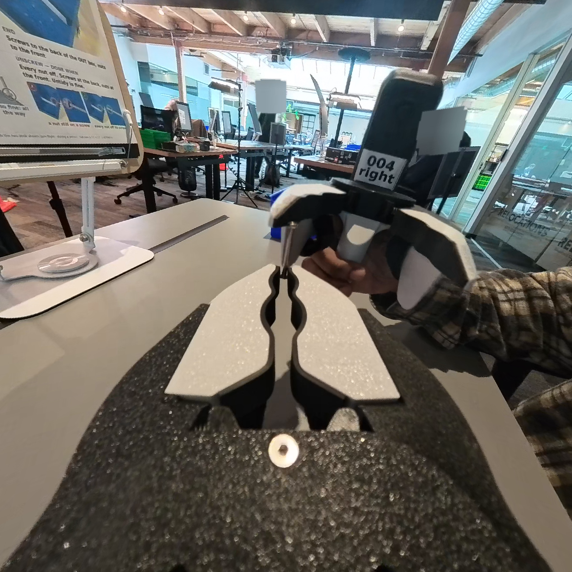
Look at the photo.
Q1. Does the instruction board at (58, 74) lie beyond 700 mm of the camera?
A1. No.

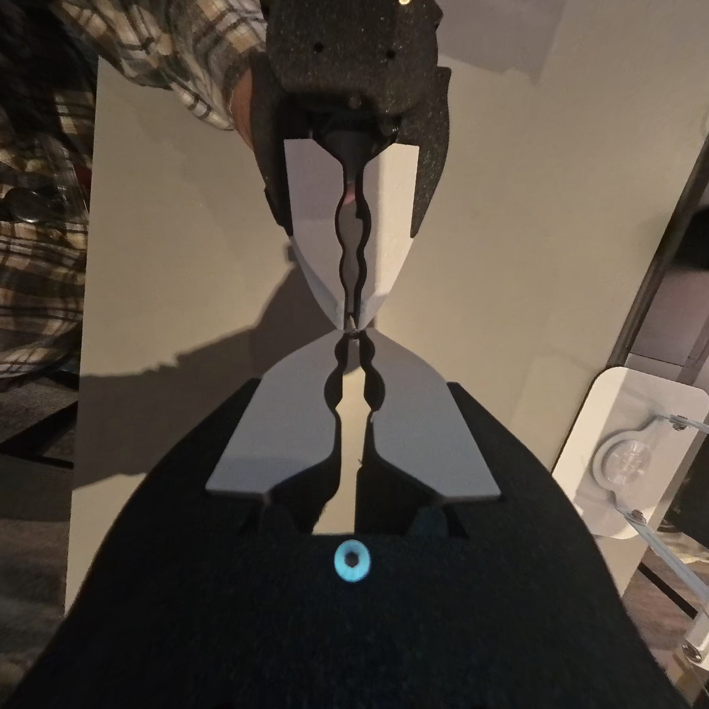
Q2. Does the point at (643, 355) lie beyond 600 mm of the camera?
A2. No.

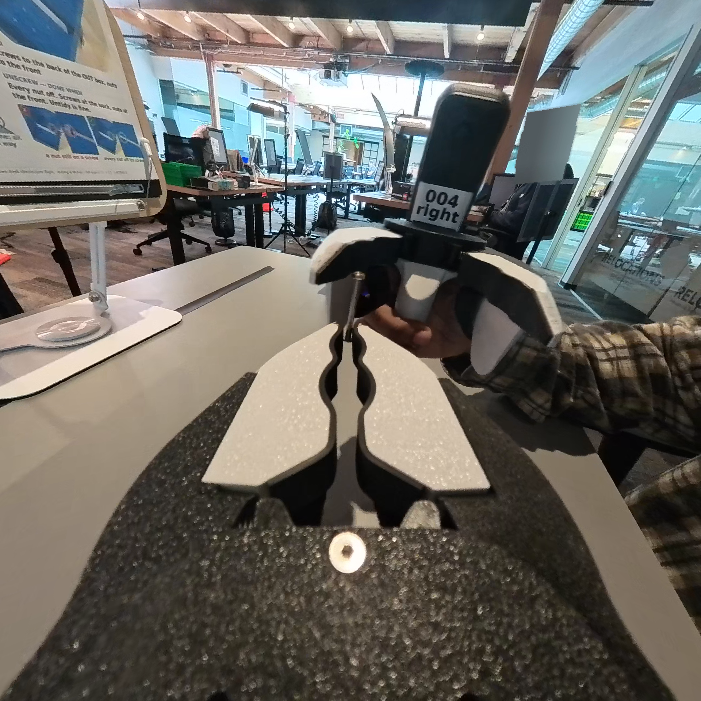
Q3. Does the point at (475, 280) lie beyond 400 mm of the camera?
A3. No.

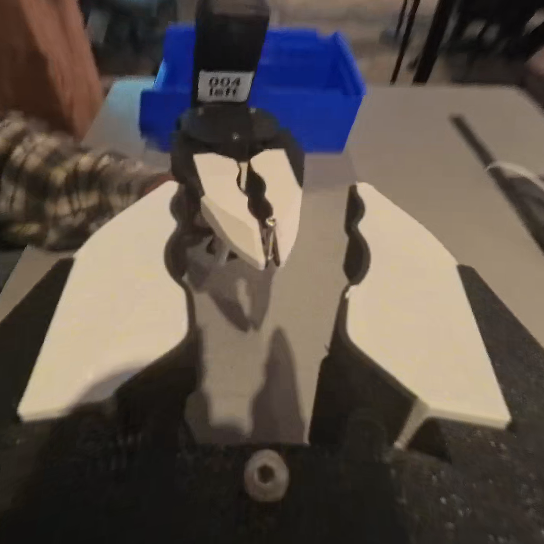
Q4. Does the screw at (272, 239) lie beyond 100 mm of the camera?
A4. Yes.

